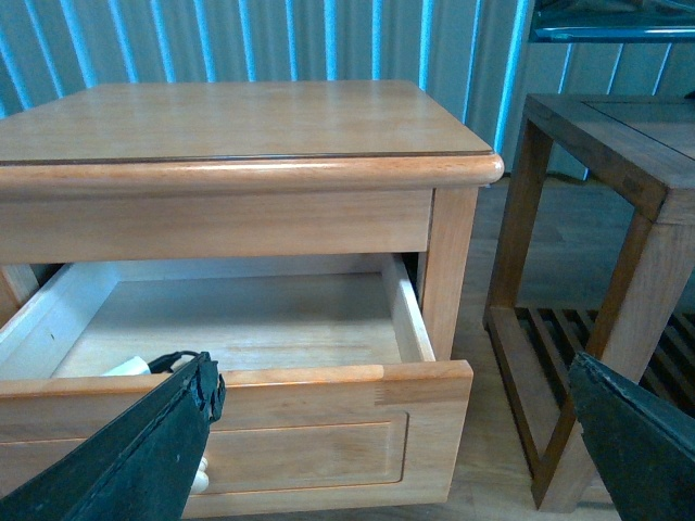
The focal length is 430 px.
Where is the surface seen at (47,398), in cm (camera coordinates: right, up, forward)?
(-18.3, -8.1, 26.1)

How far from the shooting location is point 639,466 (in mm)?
76

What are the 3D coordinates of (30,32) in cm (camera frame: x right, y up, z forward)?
(-111.0, 81.9, 150.2)

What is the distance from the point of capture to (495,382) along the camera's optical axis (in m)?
0.795

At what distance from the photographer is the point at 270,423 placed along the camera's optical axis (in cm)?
28.4

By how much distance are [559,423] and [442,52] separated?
4.319 feet

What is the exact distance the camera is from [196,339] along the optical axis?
1.504ft

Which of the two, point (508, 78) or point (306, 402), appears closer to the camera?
point (306, 402)

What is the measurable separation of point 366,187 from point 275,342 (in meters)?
0.199

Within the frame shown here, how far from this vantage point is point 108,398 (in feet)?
0.866

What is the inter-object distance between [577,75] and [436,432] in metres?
1.607

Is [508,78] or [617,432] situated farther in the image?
[508,78]

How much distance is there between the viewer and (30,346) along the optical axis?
387 millimetres

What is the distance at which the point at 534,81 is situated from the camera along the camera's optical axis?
1515mm

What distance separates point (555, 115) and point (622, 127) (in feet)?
0.313

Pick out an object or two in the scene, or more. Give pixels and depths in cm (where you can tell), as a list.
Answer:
- slatted side table (608, 141): 47.1 cm
- pale knob (198, 473)

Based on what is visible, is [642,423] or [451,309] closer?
[642,423]

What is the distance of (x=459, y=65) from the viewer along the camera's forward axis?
4.902ft
